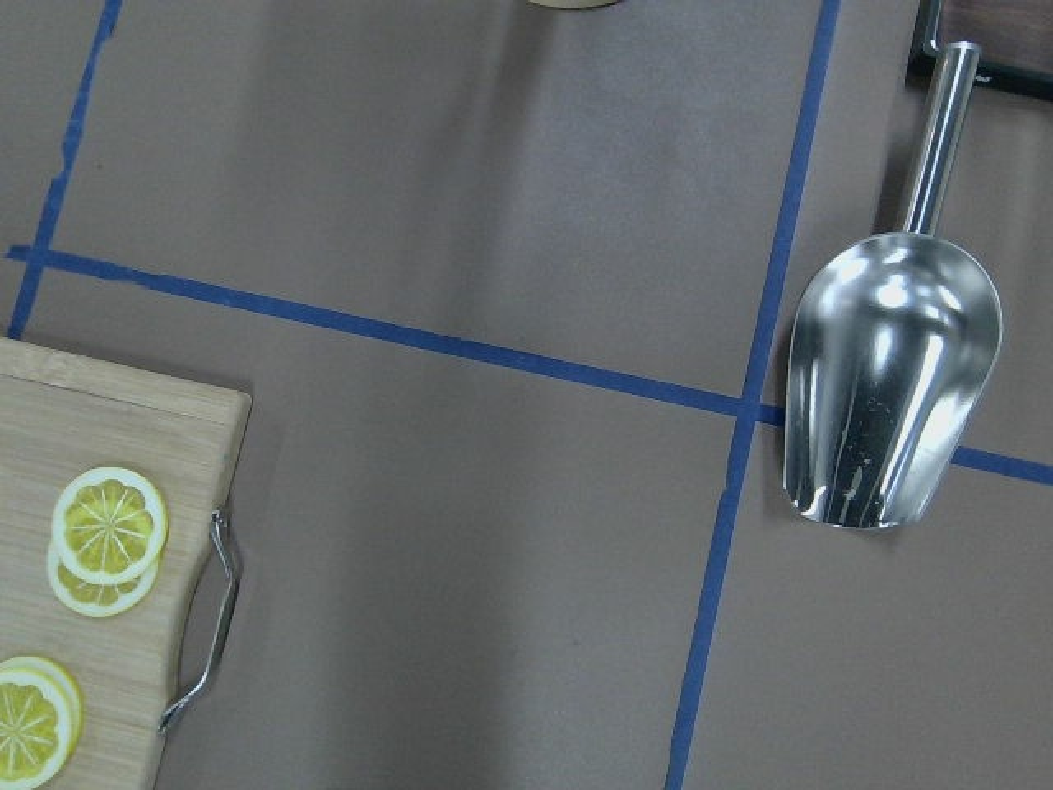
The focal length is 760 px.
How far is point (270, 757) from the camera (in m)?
0.39
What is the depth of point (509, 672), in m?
0.39
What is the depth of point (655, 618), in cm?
39.4
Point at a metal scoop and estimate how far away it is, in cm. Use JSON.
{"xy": [897, 328], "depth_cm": 36.4}
